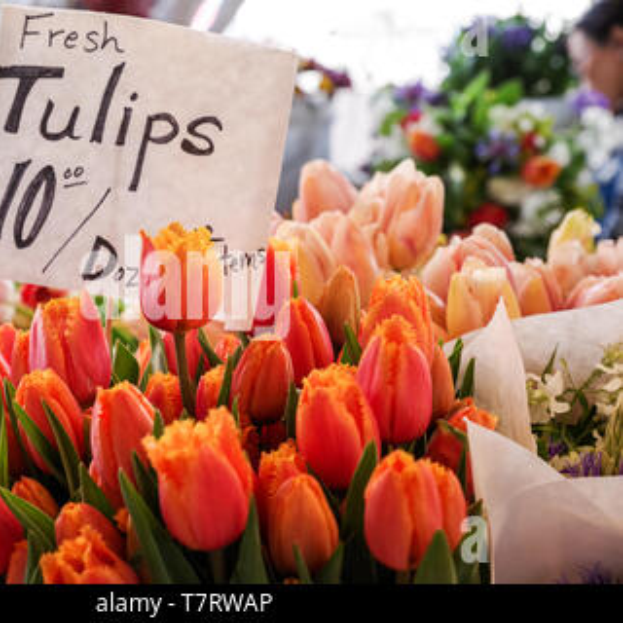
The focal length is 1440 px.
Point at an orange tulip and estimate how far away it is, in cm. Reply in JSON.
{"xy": [203, 479], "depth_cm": 61.6}
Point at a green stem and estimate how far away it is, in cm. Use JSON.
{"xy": [183, 372], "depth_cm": 76.1}
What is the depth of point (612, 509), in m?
0.695
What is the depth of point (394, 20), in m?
2.363
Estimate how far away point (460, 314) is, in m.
0.895
